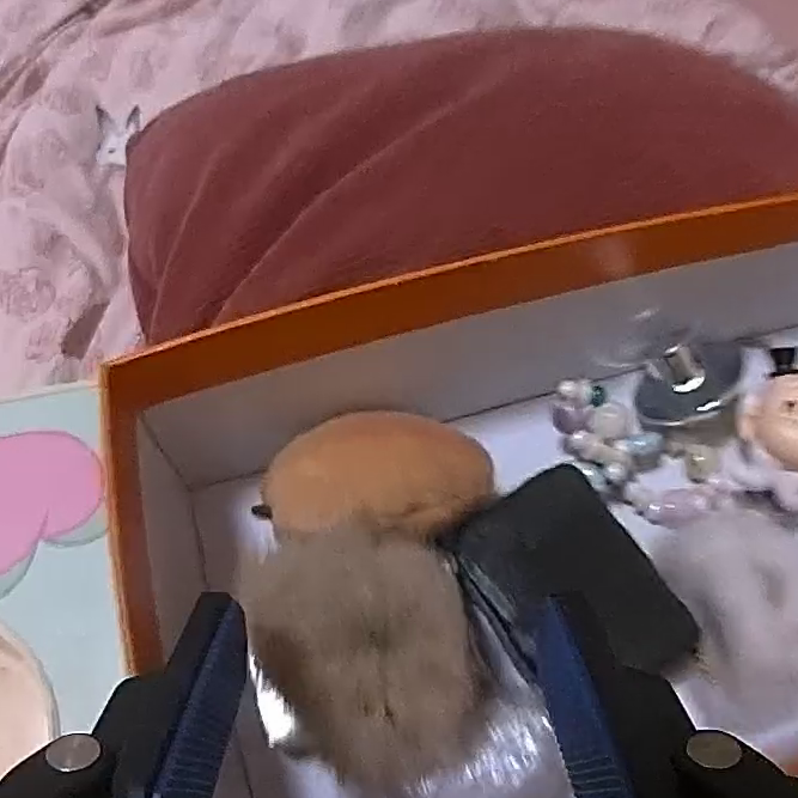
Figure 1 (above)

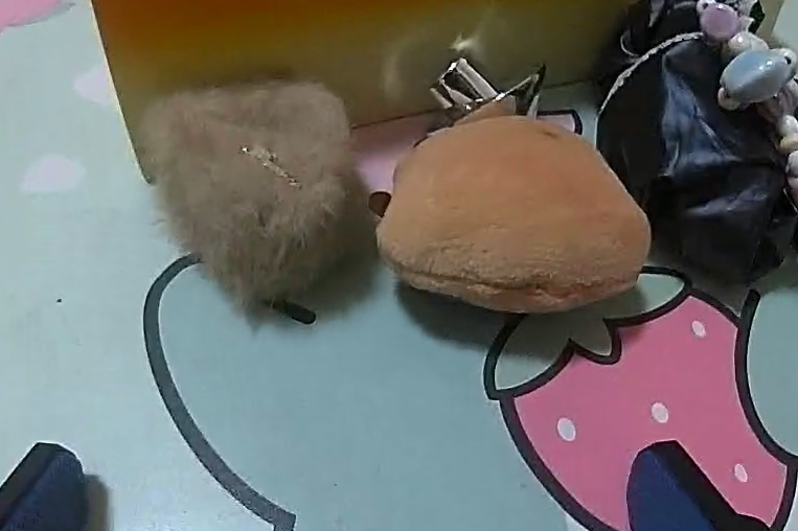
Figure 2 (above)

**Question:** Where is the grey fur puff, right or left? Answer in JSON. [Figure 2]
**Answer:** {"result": "left"}

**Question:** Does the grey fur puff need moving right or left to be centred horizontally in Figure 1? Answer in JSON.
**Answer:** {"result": "left"}

